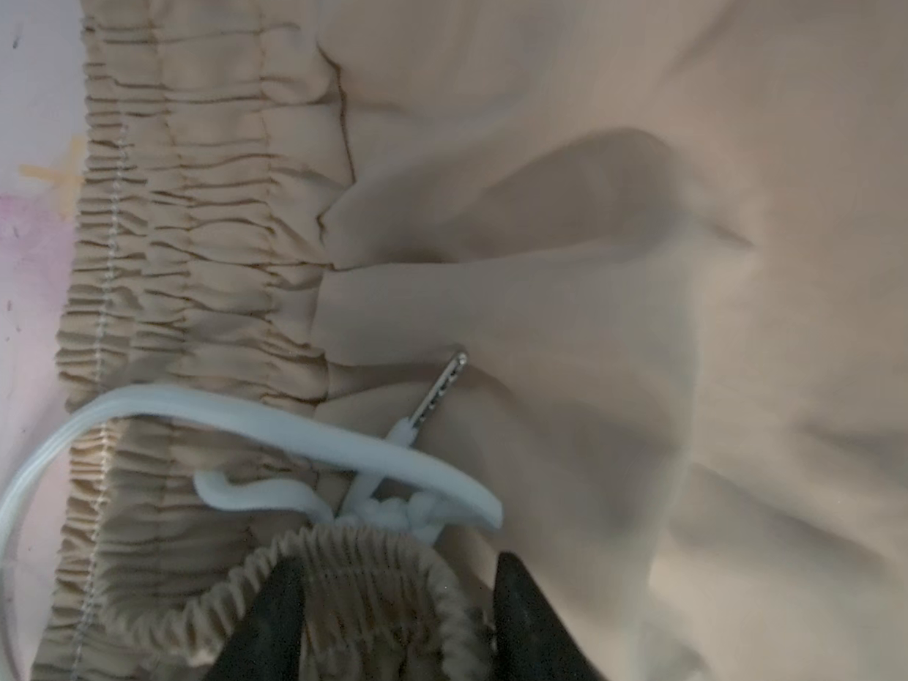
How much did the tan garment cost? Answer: The photo can't tell me that.
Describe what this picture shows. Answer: A close-up of a tan garment with a gathered elastic edge, lying on a pale surface with patches of pink and yellow. A whitish cord is tied in a knot near the bottom, with a thin metal piece sticking out beside it. Two dark gripper tips reach in from the bottom edge, on either side of a bunched part of the fabric.
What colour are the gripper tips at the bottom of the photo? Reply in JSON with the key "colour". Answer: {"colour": "black"}
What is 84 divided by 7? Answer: 12
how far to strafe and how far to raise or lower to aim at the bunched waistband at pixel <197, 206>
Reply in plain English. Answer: For the TCP to aim directly at the bunched waistband at pixel <197, 206>, the required in-plane correction is 4.2 centimetres left and 5.4 centimetres up.
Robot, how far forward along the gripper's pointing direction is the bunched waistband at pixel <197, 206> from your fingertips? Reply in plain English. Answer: The axial distance from the jaws to the bunched waistband at pixel <197, 206> is 4.4 centimetres.
